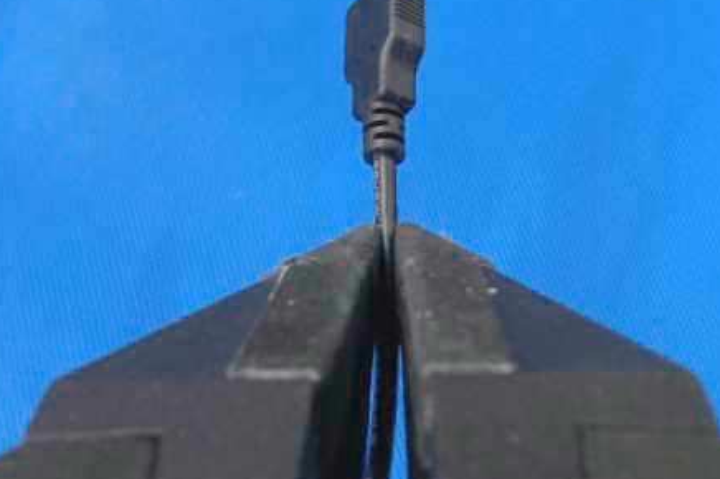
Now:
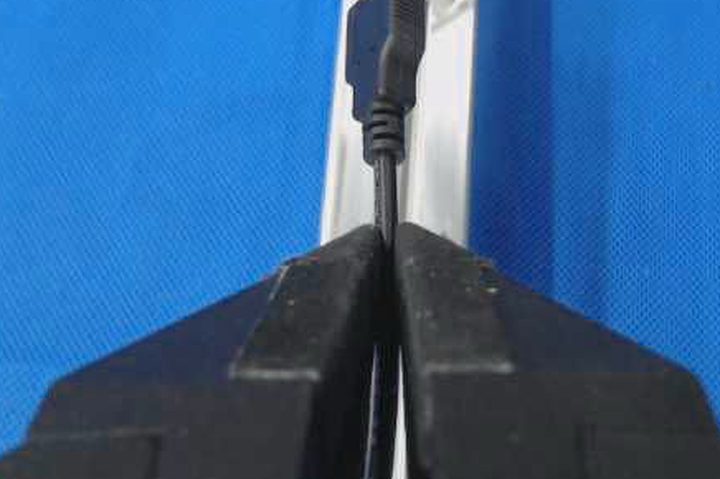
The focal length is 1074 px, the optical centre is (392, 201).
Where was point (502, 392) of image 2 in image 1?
on the gripper
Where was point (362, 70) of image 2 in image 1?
moved
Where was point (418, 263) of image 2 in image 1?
on the gripper
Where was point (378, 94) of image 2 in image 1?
moved
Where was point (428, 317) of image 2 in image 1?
on the gripper
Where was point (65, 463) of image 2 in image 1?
on the gripper
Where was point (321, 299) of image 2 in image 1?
on the gripper
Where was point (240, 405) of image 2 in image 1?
on the gripper
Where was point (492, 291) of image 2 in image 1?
on the gripper
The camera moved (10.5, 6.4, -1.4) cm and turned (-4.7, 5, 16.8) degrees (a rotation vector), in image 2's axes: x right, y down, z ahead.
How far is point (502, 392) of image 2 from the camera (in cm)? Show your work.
In image 1: it moves with the camera, so can't triangulate
Depth by eye ≈ 8.9 cm
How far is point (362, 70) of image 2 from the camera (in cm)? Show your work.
In image 1: it moved, so can't triangulate
Depth by eye ≈ 15.8 cm
